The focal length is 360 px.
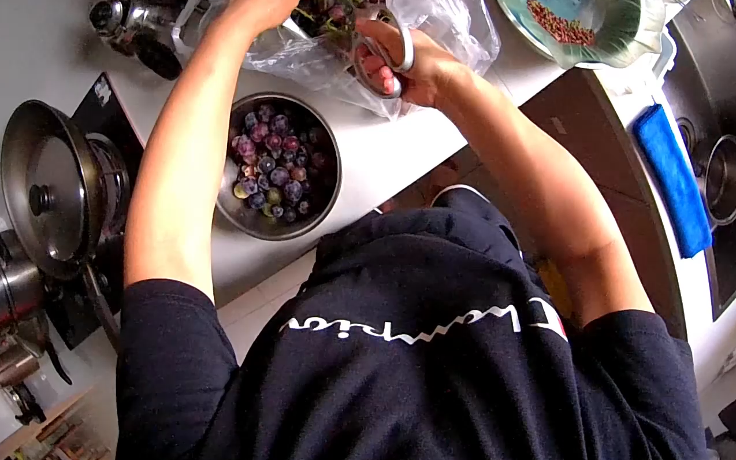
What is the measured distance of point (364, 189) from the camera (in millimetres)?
501

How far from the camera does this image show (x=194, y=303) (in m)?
0.22

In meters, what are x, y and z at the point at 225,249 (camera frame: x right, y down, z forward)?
(-0.211, 0.033, 0.503)

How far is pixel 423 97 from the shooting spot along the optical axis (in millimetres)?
314

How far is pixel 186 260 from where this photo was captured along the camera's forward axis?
227 mm

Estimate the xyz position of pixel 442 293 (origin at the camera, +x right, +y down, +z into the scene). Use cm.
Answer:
(6.1, 5.2, 28.3)

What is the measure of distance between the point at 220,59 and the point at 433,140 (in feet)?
1.05

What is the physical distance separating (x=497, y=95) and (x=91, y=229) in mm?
569

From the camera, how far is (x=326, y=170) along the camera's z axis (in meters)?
0.46

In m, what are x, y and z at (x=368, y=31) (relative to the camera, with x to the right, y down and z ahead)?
(0.003, -0.189, 0.304)

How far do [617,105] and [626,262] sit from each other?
0.34 meters

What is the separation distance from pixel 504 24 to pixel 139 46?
21.11 inches

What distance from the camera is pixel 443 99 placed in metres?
0.30

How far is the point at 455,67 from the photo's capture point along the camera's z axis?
0.28m

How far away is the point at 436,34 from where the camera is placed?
1.072ft

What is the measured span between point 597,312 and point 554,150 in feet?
0.45

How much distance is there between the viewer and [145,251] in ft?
0.68
